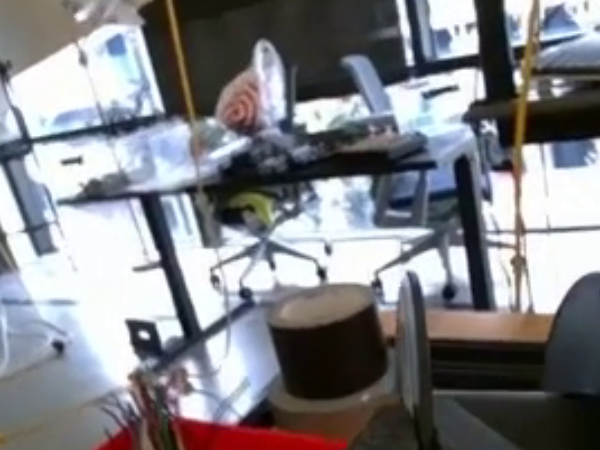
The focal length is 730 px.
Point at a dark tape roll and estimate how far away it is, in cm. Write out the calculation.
Location: (325, 334)
Endpoints: (275, 355), (382, 330)
Size in pixels = sqrt((382 - 275)**2 + (355 - 330)**2) = 110 px
True size ~ 10.0 cm
Depth = focal length * true size / size in pixels = 730 * 10.0 / 110 = 66.4 cm
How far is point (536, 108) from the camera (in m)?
0.999
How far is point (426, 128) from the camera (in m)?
2.175
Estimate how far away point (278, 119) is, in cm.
337.8
